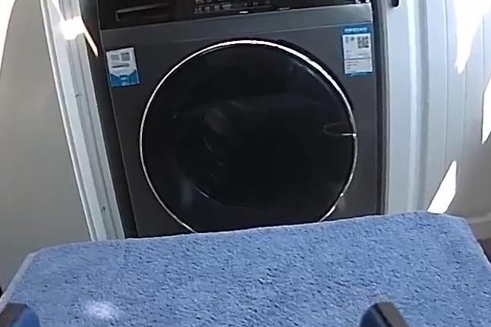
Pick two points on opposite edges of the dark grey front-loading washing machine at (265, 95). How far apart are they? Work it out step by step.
Real span ≈ 59.2 cm
Endpoints: (112, 111), (377, 84)
Span in the image = √((377 − 112)² + (111 − 84)²) = 266 px
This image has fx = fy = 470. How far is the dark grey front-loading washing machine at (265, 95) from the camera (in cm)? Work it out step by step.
Depth = focal length × real span / span in the image = 470 × 59.2 / 266 = 104.6 cm
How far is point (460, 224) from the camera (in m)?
0.554
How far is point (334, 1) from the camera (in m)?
0.893
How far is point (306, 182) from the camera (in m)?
1.027
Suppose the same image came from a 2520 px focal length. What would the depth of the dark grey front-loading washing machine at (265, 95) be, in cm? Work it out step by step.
Depth = focal length × real span / span in the image = 2520 × 59.2 / 266 = 560.8 cm
